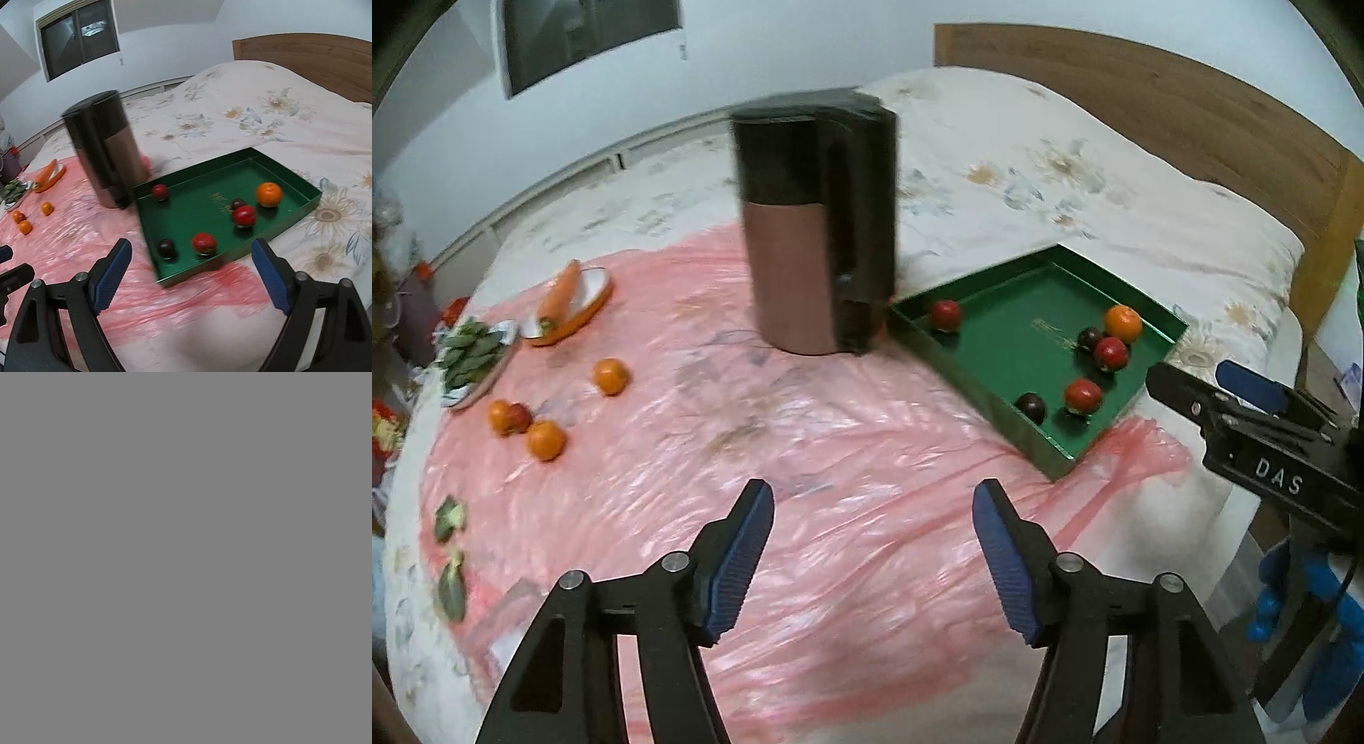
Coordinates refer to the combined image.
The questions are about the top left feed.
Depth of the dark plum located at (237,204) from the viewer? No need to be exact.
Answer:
From the lens, the dark plum located at (237,204) is about 27 centimetres away.
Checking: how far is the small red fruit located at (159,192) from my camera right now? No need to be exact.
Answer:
In this image, the depth of the small red fruit located at (159,192) is roughly 33 centimetres.
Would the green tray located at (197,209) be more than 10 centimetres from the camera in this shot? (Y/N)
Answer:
Y
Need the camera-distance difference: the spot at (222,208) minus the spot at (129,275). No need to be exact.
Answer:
The additional distance from the camera to the spot at (222,208), beyond the spot at (129,275), is 9 centimetres.
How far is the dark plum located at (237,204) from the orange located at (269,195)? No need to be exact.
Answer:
The segment joining the dark plum located at (237,204) and the orange located at (269,195) has a length of 6 centimetres.
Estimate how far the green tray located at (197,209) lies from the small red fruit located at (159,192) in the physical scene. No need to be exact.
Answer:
The small red fruit located at (159,192) and the green tray located at (197,209) sit about 8 centimetres from each other.
